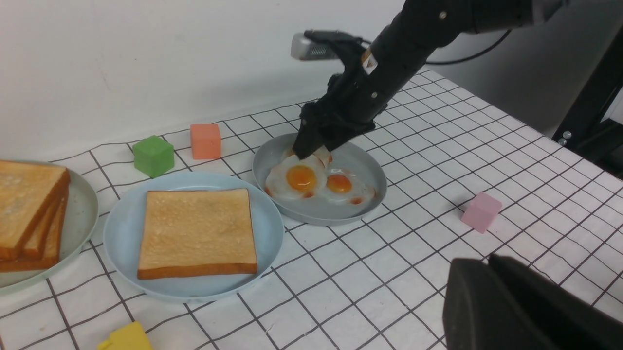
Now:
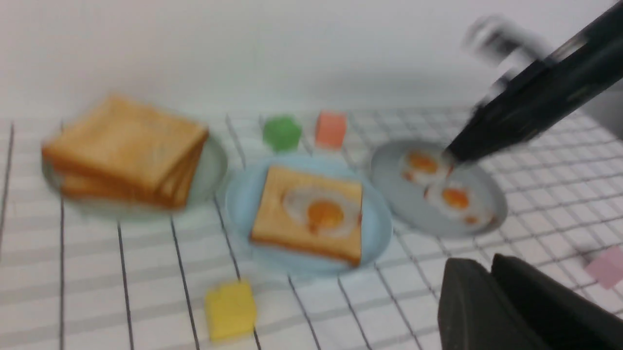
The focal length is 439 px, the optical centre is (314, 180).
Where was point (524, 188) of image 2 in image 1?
[399, 156]
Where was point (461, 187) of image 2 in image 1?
[342, 171]
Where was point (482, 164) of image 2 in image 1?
[357, 142]
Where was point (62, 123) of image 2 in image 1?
out of view
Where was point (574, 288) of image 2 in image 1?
[456, 239]
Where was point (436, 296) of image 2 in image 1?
[334, 281]
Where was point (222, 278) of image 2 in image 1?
[115, 326]
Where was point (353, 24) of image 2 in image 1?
[205, 30]
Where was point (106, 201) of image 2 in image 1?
out of view
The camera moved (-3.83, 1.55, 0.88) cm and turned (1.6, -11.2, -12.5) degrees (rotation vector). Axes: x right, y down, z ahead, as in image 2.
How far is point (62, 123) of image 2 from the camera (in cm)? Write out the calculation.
Same point in image 1: out of view, so can't triangulate
Estimated depth ≈ 53.2 cm
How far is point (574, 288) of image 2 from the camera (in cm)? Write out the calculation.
Same point in image 1: (456, 239)
Lens distortion: small
With the camera's turn undone = (456, 239) rotated by (-1.6, 11.2, 12.5) degrees = (539, 299)
Parallax in x = 539 - 574 = -35 px
Pixels from centre = 539 - 314 = 225 px
Depth = (focal length · move right - pixels from centre · move ahead) / parallax = (439 · (-3.83) - 225 · 0.88) / (-35) = (-1681.37 - 198) / (-35) = -1879.37 / (-35) = 53.7 cm
